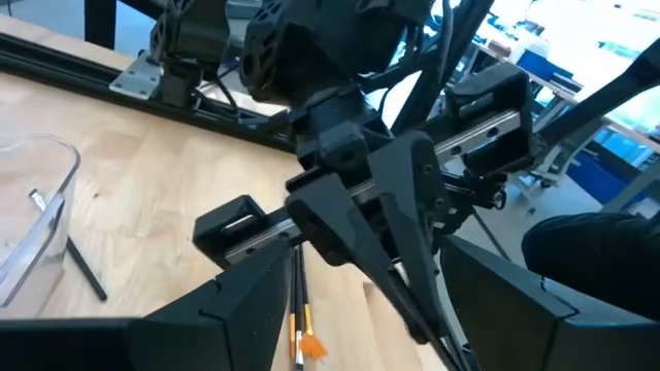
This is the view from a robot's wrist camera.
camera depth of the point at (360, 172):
16.9 cm
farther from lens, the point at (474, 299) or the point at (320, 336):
The point at (320, 336)
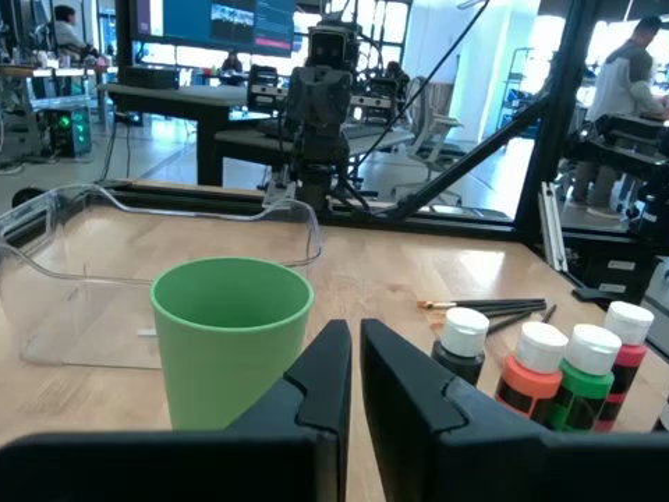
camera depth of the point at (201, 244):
61.4 cm
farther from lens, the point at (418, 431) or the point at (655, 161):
The point at (655, 161)
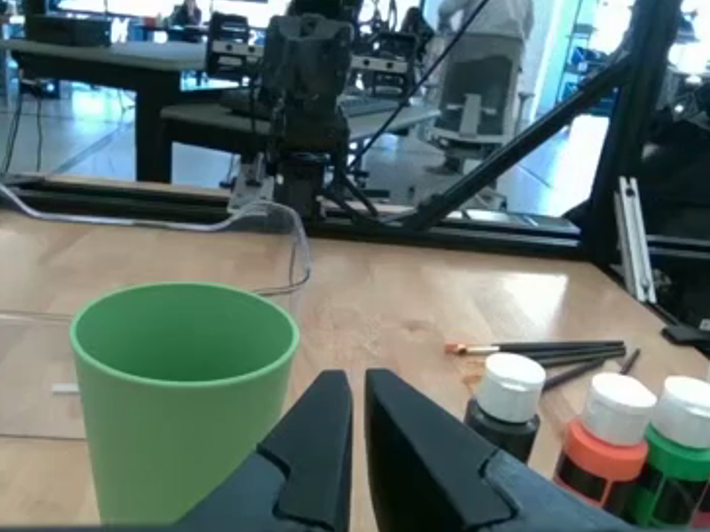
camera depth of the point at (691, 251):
80.1 cm
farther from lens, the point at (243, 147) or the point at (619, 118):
The point at (243, 147)
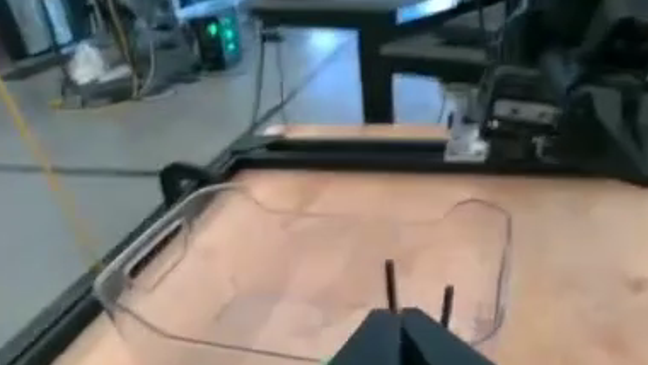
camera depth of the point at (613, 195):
60.6 cm
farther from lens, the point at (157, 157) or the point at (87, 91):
The point at (87, 91)
